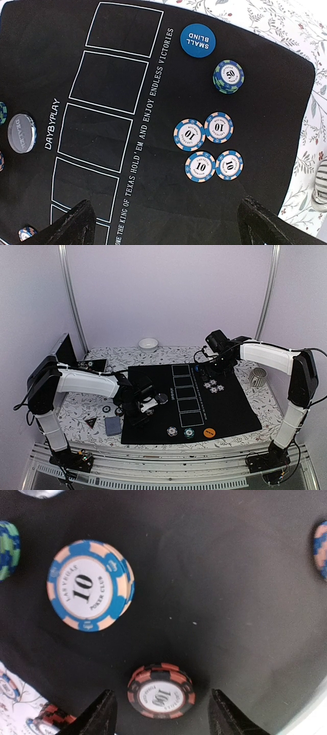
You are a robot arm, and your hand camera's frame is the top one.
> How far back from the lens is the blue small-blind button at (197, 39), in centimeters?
That's 21.4 cm.
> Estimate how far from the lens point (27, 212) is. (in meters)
Somewhere near 0.199 m.
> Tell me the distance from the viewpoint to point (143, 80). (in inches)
Roughly 8.5 in from the viewpoint.
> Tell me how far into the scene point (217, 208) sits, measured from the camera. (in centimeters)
Its depth is about 21.1 cm.
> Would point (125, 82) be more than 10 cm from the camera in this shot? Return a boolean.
True
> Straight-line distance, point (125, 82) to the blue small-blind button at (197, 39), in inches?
Straight line: 4.4 in.
